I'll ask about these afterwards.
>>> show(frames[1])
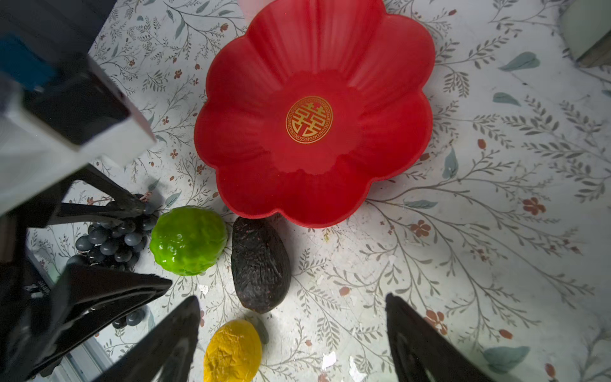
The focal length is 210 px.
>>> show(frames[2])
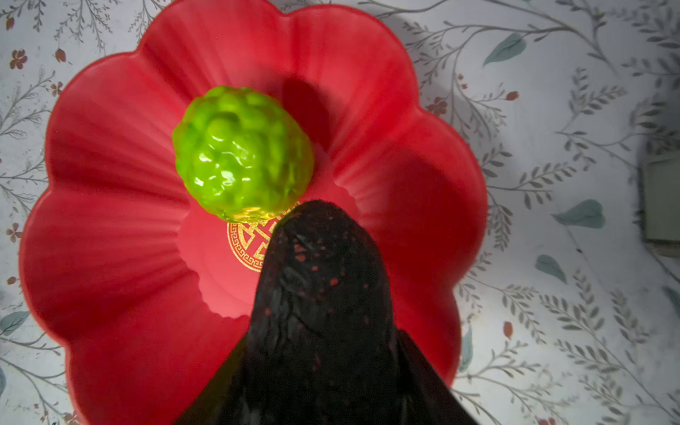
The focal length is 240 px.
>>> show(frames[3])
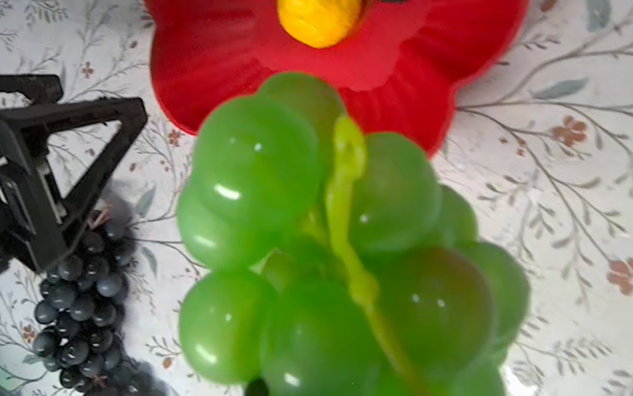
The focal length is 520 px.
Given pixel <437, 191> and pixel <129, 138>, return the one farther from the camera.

Pixel <129, 138>

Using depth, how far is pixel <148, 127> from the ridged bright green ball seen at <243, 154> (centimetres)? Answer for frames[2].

Around 10.1 cm

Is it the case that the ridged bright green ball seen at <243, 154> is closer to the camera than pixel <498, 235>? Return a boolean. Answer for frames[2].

True

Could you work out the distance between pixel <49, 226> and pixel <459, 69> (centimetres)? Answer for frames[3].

Around 21.4 cm

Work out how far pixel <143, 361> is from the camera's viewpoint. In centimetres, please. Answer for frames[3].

Around 44.3 cm

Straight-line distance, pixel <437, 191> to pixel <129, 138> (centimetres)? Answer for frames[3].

Around 20.6 cm

